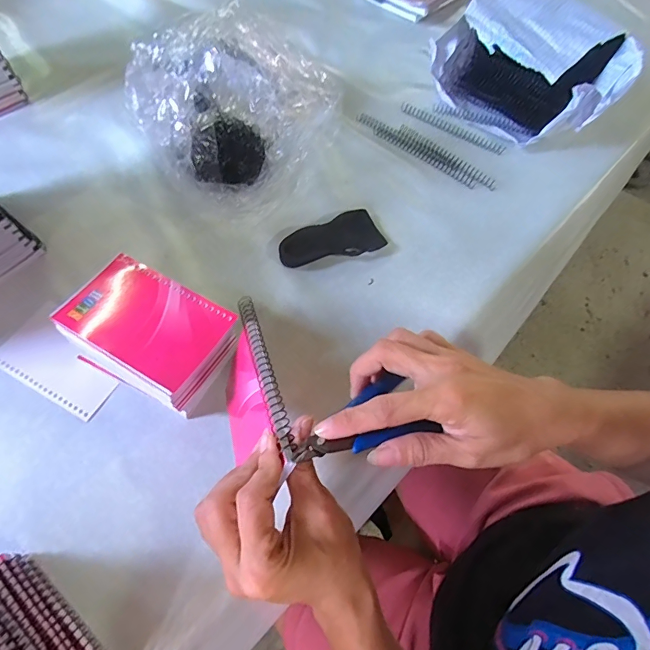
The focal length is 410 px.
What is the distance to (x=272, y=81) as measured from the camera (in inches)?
19.33

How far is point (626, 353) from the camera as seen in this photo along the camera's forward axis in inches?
50.13

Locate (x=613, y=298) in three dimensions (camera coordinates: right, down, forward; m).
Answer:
(0.972, -0.091, 1.378)

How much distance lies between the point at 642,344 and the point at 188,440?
145.7 centimetres

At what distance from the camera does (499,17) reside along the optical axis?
500 millimetres

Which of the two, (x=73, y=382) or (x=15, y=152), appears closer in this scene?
(x=73, y=382)

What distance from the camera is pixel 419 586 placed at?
1.455ft

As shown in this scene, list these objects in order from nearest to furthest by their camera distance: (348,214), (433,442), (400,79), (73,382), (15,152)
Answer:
(433,442) < (73,382) < (348,214) < (15,152) < (400,79)

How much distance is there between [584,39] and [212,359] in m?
0.549

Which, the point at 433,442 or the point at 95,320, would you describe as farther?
the point at 95,320

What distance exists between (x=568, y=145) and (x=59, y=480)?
69.1cm

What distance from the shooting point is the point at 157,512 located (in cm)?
34.7

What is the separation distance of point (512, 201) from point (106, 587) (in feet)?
1.871

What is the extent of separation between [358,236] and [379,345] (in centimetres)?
23.3

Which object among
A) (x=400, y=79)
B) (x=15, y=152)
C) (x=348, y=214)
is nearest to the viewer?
(x=348, y=214)

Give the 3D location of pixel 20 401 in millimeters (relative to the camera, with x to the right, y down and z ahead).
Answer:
(-283, 71, 391)

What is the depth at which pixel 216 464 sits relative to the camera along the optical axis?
0.367 meters

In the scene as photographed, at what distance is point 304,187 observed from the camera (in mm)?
502

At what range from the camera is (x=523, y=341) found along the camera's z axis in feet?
4.211

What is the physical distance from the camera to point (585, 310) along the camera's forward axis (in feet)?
4.473

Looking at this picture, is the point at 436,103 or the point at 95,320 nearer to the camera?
the point at 95,320

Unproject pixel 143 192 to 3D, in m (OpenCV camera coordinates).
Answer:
(-0.222, -0.162, 0.511)

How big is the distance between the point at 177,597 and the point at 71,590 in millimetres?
80
